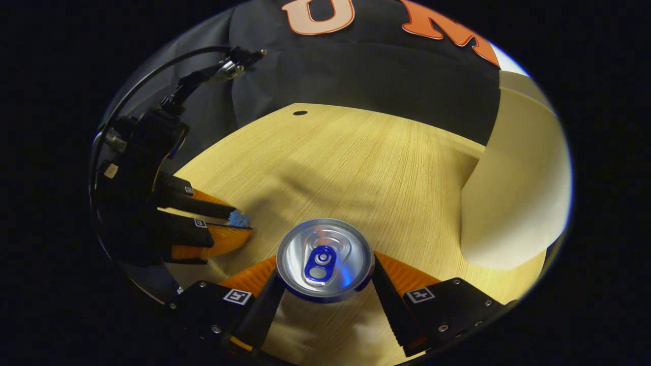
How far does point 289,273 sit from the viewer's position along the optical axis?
9.9cm

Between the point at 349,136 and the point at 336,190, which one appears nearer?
the point at 336,190

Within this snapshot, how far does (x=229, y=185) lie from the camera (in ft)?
0.934

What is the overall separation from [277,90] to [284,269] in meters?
0.690

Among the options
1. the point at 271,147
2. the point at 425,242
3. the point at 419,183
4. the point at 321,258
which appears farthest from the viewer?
the point at 271,147

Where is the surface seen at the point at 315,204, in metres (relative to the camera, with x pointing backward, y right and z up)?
(-0.242, -0.016, -0.029)

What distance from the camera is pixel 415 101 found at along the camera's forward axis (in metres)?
0.379

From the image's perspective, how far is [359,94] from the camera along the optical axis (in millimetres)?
444

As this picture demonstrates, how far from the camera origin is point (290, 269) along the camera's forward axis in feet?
0.332

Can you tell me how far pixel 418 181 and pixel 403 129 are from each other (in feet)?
0.691

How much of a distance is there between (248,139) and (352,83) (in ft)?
1.259

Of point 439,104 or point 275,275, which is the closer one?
point 275,275

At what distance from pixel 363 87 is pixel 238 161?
44.1 centimetres

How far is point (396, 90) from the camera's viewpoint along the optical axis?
1.232 feet

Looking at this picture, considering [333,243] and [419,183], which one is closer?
[333,243]

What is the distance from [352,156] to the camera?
313 mm

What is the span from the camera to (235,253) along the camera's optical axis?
18.7 cm

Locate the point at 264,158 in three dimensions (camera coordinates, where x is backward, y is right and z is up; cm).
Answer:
(-33.3, -13.5, 7.0)

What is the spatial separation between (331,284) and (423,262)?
147mm

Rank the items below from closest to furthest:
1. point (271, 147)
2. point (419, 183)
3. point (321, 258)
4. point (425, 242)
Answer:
1. point (321, 258)
2. point (425, 242)
3. point (419, 183)
4. point (271, 147)

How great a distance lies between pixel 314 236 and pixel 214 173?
1.102ft

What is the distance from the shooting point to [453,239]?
0.576ft

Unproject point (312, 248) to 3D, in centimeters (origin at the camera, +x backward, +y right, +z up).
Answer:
(-10.8, -1.0, -5.0)
